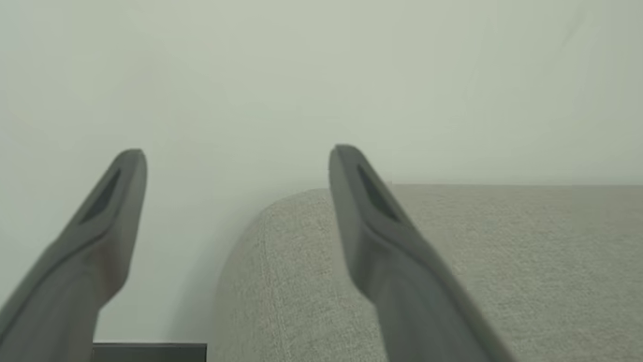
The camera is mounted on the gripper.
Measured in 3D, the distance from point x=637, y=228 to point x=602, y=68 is 159mm.
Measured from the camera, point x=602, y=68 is 472mm away.
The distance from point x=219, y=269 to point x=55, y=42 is 303mm.
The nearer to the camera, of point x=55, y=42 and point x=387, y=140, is point x=55, y=42.
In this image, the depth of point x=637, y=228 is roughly 392mm.
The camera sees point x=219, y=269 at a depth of 528mm.
